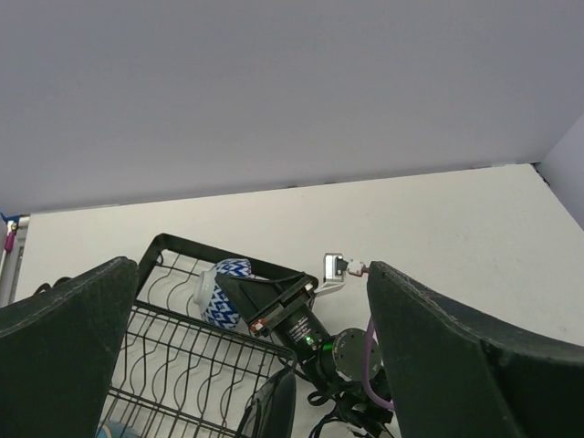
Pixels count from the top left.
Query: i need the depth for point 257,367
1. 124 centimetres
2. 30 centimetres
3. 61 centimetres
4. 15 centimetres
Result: 3.
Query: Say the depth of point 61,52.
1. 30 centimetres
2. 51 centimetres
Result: 2.
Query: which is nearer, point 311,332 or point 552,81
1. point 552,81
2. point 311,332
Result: 2.
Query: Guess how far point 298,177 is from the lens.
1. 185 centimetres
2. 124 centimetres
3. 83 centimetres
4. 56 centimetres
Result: 3.
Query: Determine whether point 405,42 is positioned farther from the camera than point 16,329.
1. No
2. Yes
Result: 2.
